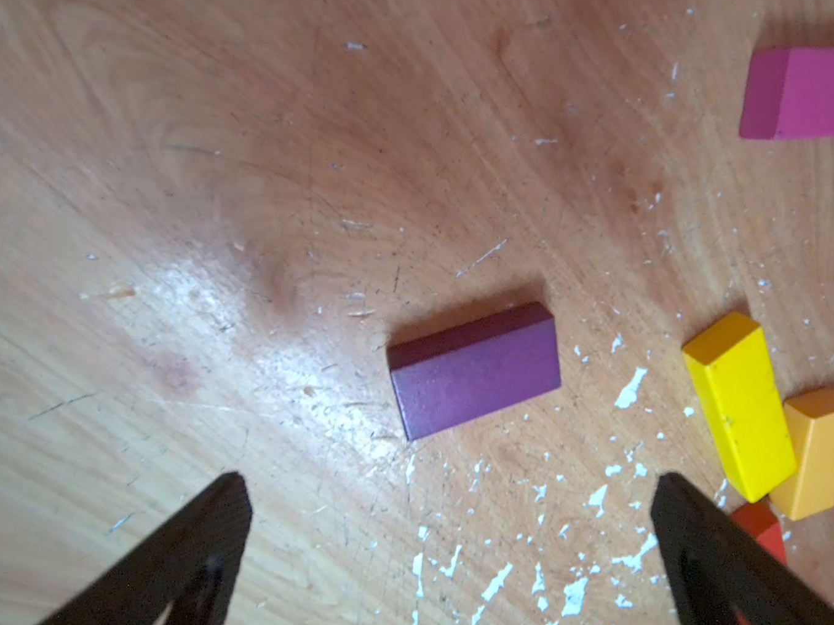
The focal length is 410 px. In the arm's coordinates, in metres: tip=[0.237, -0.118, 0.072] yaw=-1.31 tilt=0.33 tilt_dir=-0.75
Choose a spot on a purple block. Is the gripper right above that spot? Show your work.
Purple block: pixel (476, 371)
Spot straight below the gripper: (410, 384)
Offset right in the picture ≈ 0.022 m
Offset up in the picture ≈ 0.001 m
Picture right, in the arm's axes = (cos(yaw), sin(yaw)) = (cos(-1.31), sin(-1.31)) = (0.258, -0.966)
Picture up, in the arm's axes = (-sin(yaw), cos(yaw)) = (0.966, 0.258)
Move = offset right · picture right + offset up · picture up = 0.022 · (0.258, -0.966) + 0.001 · (0.966, 0.258) = (0.007, -0.021) m
Goal = tip + move = (0.237, -0.118) + (0.007, -0.021) = (0.244, -0.139) m
Length of the move = √(0.007² + (-0.021)²) = 0.022 m
Lined up (within 0.02 m)? 0.022 ≥ 0.02, so no
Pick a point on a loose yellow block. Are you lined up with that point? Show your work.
Loose yellow block: pixel (738, 405)
Spot straight below the gripper: (410, 384)
Offset right in the picture ≈ 0.141 m
Offset up in the picture ≈ -0.034 m
Picture right, in the arm's axes = (cos(yaw), sin(yaw)) = (cos(-1.31), sin(-1.31)) = (0.258, -0.966)
Picture up, in the arm's axes = (-sin(yaw), cos(yaw)) = (0.966, 0.258)
Move = offset right · picture right + offset up · picture up = 0.141 · (0.258, -0.966) + (-0.034) · (0.966, 0.258) = (0.004, -0.145) m
Goal = tip + move = (0.237, -0.118) + (0.004, -0.145) = (0.241, -0.263) m
Length of the move = √(0.004² + (-0.145)²) = 0.145 m
Lined up (within 0.02 m)? 0.145 ≥ 0.02, so no
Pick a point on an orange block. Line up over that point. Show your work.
Orange block: pixel (815, 456)
Spot straight below the gripper: (410, 384)
Offset right in the picture ≈ 0.198 m
Offset up in the picture ≈ -0.070 m
Picture right, in the arm's axes = (cos(yaw), sin(yaw)) = (cos(-1.31), sin(-1.31)) = (0.258, -0.966)
Picture up, in the arm's axes = (-sin(yaw), cos(yaw)) = (0.966, 0.258)
Move = offset right · picture right + offset up · picture up = 0.198 · (0.258, -0.966) + (-0.070) · (0.966, 0.258) = (-0.017, -0.209) m
Goal = tip + move = (0.237, -0.118) + (-0.017, -0.209) = (0.220, -0.327) m
Length of the move = √((-0.017)² + (-0.209)²) = 0.210 m
Lined up to begin with (within 0.02 m)? 0.210 ≥ 0.02, so no
